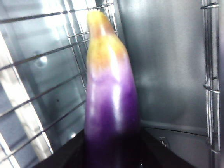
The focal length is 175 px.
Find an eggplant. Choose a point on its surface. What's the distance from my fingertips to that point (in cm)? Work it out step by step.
Where the fingertips would meet: at (113, 134), depth ≈ 12.3 cm
Eggplant: at (109, 112), depth ≈ 9.1 cm
Ahead = object depth - fingertip depth = 9.1 - 12.3 = -3.2 cm
Right of the fingertips ≈ -0.2 cm
Down from the fingertips ≈ -1.9 cm
Total distance = √(ahead² + right² + down²) = √((-3.2)² + (-0.2)² + (-1.9)²) = 3.7 cm
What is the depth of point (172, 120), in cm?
27.7
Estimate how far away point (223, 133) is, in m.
0.138
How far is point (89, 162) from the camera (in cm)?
9.4
